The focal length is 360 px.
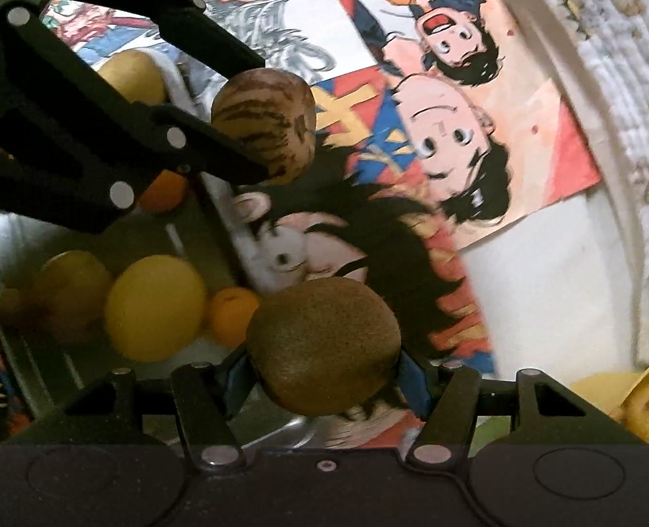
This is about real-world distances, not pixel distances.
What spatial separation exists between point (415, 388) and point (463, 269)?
147 millimetres

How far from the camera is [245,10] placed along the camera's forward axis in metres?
0.22

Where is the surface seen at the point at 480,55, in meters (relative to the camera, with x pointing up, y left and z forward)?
(0.172, -0.129, 0.244)

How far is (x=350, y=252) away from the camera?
0.23m

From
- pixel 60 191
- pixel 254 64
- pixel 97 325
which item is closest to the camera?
pixel 60 191

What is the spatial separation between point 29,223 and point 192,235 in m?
0.13

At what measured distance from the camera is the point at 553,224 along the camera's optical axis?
0.25 m

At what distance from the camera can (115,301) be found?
6.53 inches

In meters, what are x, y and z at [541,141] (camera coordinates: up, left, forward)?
(0.101, -0.179, 0.248)

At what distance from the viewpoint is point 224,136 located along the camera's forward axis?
0.11 m

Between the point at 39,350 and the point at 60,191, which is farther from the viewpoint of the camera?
the point at 39,350

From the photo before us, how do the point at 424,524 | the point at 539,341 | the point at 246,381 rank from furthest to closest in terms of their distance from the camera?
the point at 539,341
the point at 246,381
the point at 424,524

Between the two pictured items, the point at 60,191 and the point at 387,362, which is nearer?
the point at 60,191

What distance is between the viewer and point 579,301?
250 mm

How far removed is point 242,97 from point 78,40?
21.9cm

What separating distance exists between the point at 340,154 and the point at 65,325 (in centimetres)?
19.6

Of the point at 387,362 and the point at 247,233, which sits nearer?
the point at 387,362

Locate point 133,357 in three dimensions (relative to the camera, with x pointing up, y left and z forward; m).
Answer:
(-0.050, 0.102, 0.169)

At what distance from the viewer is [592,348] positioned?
0.25 metres

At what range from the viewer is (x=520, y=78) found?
246 millimetres

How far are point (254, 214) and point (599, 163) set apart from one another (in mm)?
268

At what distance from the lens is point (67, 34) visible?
0.657 ft

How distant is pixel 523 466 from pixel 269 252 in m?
0.19
